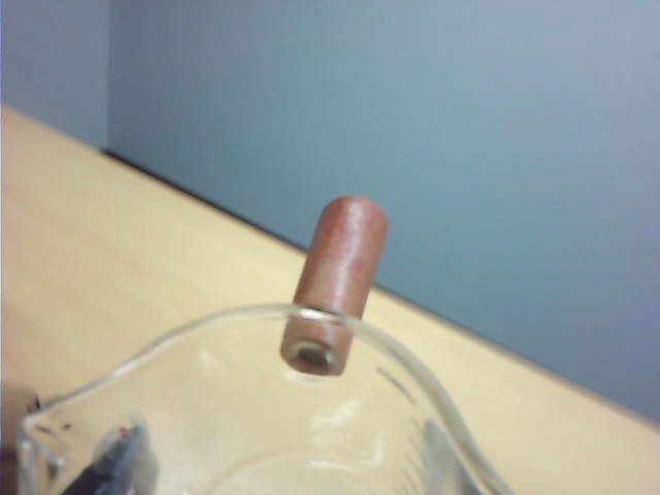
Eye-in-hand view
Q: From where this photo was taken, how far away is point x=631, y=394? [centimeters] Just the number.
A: 52.3
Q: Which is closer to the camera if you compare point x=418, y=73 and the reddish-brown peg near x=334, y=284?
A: reddish-brown peg near x=334, y=284
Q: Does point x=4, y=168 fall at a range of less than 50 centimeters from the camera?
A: no
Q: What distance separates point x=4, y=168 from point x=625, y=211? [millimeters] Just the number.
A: 790
